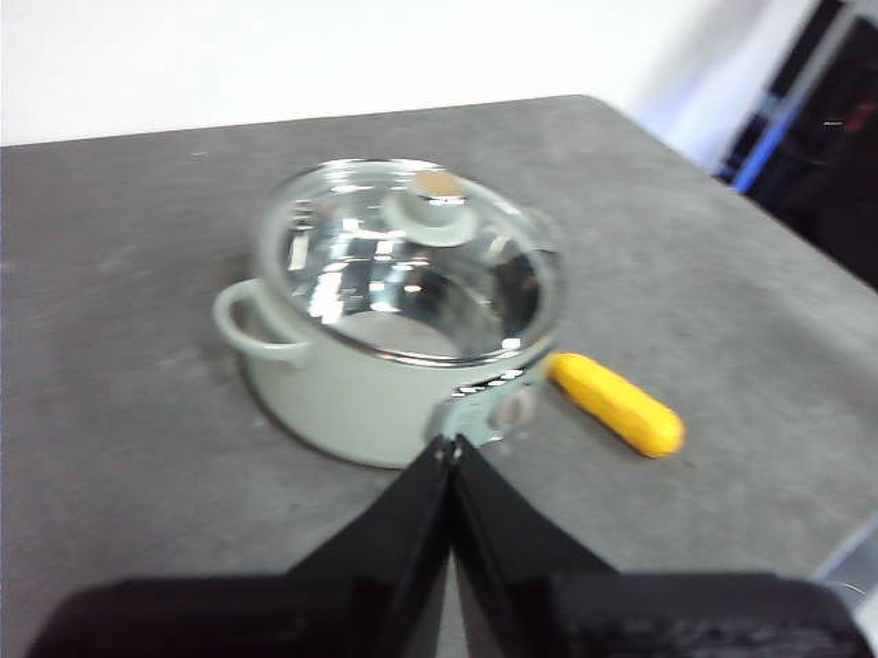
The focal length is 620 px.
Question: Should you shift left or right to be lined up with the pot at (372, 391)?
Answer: Left

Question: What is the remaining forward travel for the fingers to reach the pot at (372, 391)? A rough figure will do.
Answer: Approx. 0.25 meters

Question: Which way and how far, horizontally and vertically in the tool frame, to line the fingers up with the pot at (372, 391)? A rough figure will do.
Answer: Left 0.05 meters, down 0.11 meters

